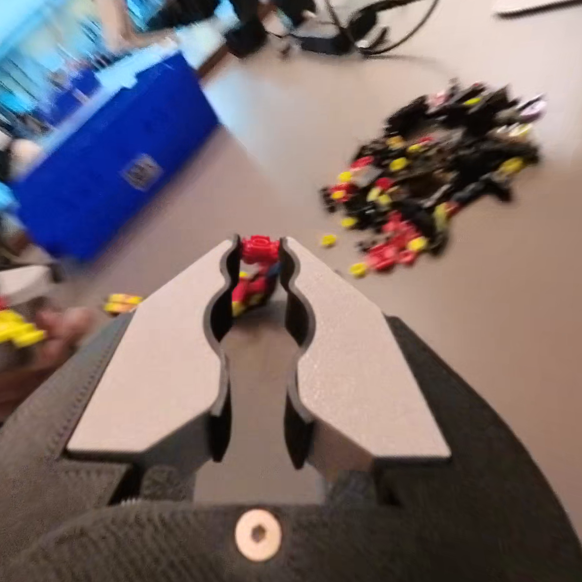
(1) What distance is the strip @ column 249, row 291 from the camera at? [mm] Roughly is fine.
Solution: Approximately 227mm
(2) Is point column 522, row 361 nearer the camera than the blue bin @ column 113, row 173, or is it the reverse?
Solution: Point column 522, row 361
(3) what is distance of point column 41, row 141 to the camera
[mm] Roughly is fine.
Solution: Approximately 1681mm
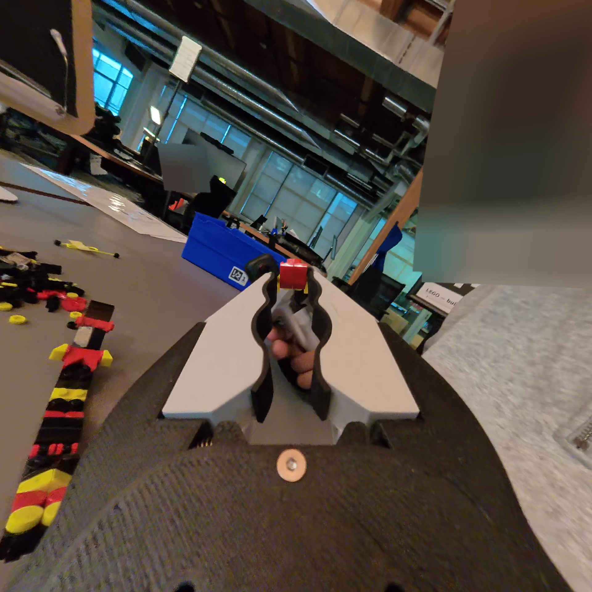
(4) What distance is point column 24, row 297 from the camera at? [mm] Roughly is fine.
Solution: Approximately 201mm
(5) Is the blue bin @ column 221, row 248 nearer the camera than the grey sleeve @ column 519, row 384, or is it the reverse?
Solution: The grey sleeve
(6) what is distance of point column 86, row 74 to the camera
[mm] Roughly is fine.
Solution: Approximately 361mm
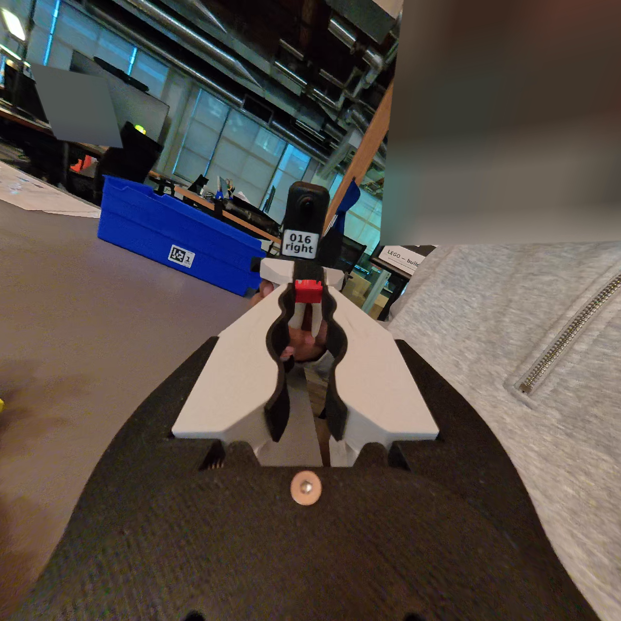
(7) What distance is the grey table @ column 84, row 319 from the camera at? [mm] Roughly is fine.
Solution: Approximately 245mm
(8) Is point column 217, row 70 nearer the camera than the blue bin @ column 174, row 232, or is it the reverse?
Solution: The blue bin @ column 174, row 232
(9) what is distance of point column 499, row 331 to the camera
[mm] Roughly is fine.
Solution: Approximately 218mm
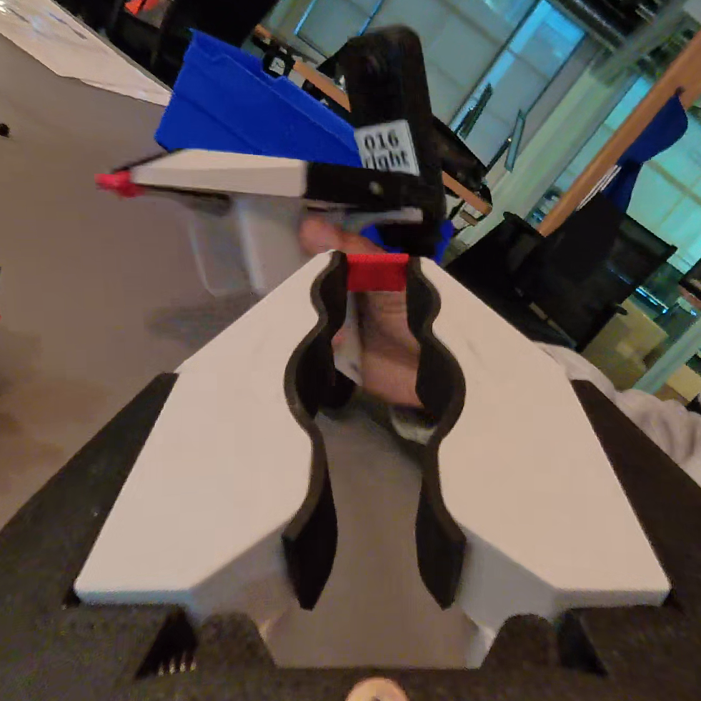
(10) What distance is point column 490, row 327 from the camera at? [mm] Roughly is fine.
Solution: Approximately 107mm
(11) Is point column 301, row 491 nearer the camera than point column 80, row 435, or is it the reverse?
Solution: Point column 301, row 491
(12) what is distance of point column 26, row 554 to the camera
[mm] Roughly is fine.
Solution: Approximately 71mm
